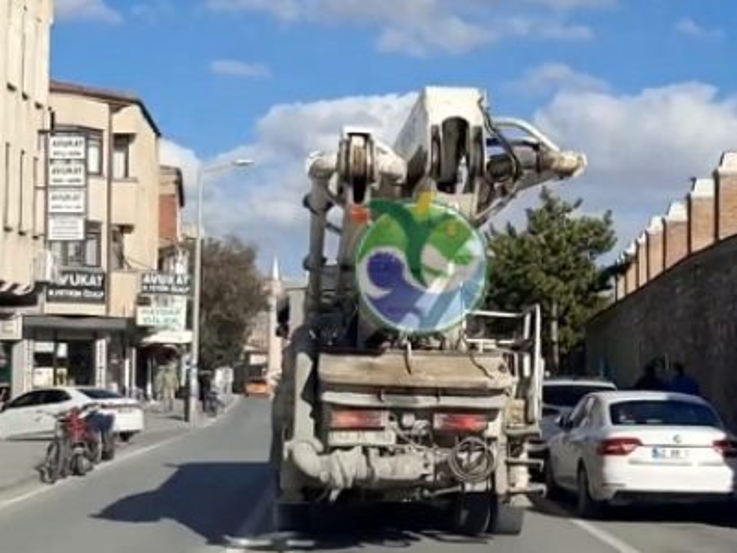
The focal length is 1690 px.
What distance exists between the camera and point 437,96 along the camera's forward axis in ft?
48.6

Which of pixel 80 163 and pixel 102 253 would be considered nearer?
pixel 80 163

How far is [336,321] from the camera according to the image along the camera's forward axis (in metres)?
16.2

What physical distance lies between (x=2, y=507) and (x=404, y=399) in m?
8.91

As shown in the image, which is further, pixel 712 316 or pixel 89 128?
pixel 89 128

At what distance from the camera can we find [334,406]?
1464cm

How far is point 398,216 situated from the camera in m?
14.8

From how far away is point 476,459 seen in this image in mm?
14810

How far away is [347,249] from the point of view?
15763 millimetres

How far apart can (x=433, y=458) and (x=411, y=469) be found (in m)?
0.22

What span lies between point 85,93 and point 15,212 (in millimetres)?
21903

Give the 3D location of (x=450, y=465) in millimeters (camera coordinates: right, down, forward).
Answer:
(715, 1647, 14733)

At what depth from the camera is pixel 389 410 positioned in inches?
579

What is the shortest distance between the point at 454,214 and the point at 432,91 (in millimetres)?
1113

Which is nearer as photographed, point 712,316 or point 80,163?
point 712,316

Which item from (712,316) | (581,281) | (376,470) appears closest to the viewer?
(376,470)

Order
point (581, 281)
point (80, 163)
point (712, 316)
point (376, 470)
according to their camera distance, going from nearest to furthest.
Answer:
point (376, 470)
point (712, 316)
point (80, 163)
point (581, 281)

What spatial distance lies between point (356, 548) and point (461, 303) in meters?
2.61

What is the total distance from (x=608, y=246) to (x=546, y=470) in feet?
121

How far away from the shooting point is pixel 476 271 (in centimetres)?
1481

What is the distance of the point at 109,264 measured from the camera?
60.8 metres

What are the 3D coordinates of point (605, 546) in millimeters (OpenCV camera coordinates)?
(2263, 2582, 16094)

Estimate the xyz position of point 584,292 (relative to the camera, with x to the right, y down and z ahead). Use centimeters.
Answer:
(755, 55, 5871)
